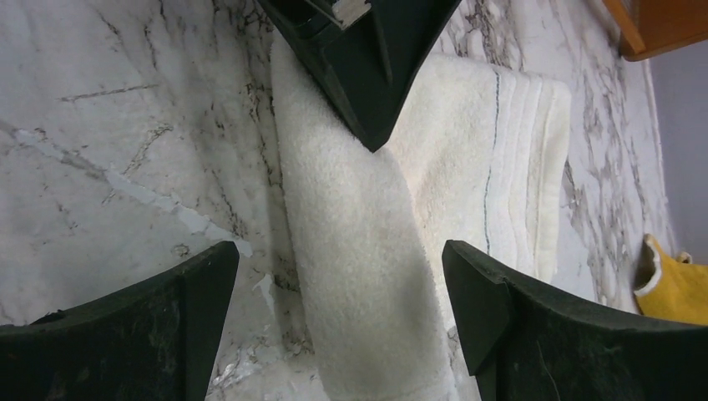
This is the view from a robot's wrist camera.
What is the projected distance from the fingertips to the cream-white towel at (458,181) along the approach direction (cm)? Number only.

6.1

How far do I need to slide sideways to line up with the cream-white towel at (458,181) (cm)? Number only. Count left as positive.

-6.7

